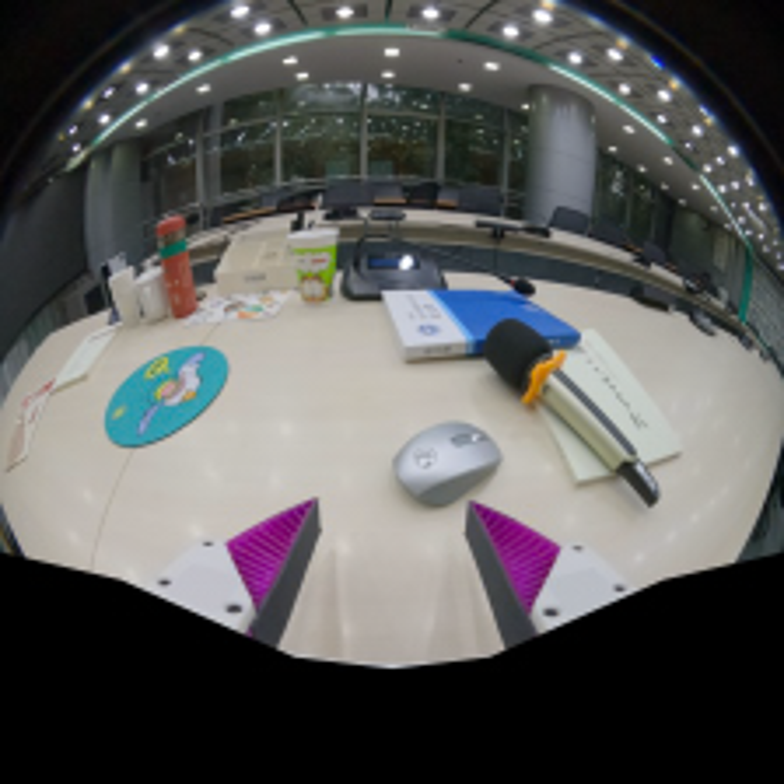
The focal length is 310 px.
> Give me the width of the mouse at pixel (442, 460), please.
approx. 5.8 cm
